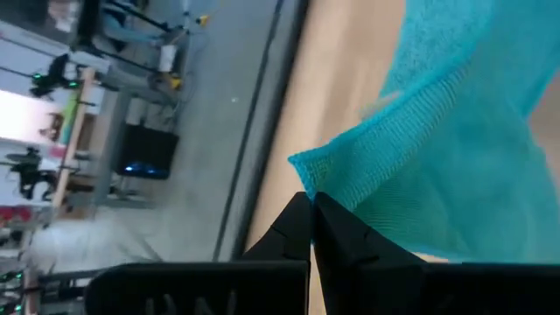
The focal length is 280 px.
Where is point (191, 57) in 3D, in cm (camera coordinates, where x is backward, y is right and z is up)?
(-287.0, -92.8, 104.9)

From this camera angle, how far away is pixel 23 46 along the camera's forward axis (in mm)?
2960

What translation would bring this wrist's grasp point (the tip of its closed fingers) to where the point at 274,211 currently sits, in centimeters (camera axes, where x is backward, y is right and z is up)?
(-39.9, -2.5, -7.2)

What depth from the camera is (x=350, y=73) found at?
452 millimetres

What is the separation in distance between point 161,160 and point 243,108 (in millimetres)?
1103

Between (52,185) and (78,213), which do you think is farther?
(78,213)

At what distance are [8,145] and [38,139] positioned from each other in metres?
0.252

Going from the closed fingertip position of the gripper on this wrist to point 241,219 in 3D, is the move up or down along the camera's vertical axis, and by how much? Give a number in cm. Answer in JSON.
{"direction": "down", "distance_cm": 9.4}

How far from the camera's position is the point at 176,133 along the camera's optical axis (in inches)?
107.90

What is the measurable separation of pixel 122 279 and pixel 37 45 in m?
4.148

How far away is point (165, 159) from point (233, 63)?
112.1 centimetres

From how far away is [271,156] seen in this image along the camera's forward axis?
542 mm

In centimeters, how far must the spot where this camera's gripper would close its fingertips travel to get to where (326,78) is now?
41.3

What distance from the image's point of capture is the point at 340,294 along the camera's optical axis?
0.070 m

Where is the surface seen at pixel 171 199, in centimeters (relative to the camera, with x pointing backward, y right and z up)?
(-253.4, -99.0, -34.7)

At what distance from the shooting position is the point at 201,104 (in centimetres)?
252.7

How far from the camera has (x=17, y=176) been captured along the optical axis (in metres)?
2.984

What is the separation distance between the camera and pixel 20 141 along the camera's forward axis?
2.979 metres

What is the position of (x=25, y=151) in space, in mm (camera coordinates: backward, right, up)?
(-3010, -2757, 92)

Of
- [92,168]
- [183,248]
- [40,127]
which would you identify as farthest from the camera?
[40,127]

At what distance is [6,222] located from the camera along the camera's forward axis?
3177mm

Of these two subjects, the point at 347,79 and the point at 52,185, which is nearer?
the point at 347,79

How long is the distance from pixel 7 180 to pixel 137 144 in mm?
1683

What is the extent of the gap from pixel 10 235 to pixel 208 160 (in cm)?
289.0

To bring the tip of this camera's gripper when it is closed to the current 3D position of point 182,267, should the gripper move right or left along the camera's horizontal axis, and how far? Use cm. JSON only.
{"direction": "left", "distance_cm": 2.3}

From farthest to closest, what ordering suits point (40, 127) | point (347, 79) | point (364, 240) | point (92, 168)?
point (40, 127), point (92, 168), point (347, 79), point (364, 240)

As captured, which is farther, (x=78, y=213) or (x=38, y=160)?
(x=78, y=213)
